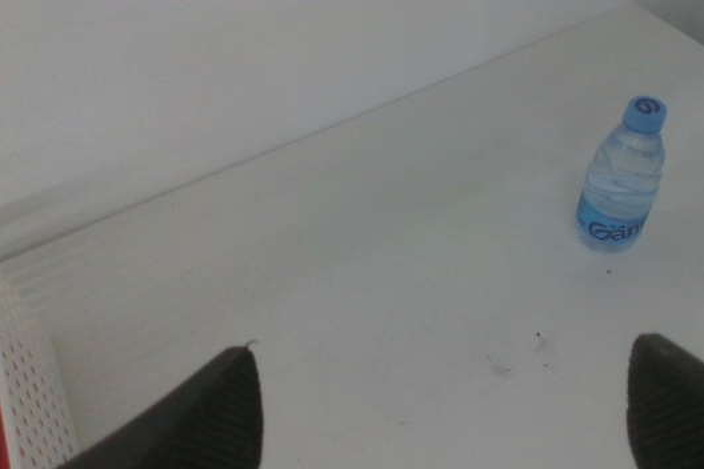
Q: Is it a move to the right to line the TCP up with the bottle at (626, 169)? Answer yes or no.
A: Yes
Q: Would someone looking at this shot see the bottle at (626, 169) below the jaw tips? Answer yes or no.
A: No
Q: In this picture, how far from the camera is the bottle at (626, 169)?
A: 19.9 inches
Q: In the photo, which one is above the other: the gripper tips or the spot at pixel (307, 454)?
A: The gripper tips
